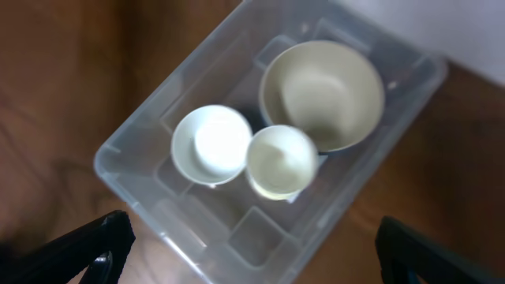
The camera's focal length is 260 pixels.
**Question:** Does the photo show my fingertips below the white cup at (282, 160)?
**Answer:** yes

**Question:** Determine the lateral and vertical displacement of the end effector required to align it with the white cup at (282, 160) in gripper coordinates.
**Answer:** 1.4 in right, then 2.8 in down

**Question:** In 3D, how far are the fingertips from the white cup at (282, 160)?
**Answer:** 8.0 in

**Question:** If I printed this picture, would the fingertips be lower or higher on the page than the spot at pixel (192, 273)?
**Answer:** higher

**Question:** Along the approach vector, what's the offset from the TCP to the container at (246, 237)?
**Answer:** 9.2 in

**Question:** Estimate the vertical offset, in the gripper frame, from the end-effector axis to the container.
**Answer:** 9.3 in down

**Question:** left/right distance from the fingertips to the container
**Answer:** 0.3 in left

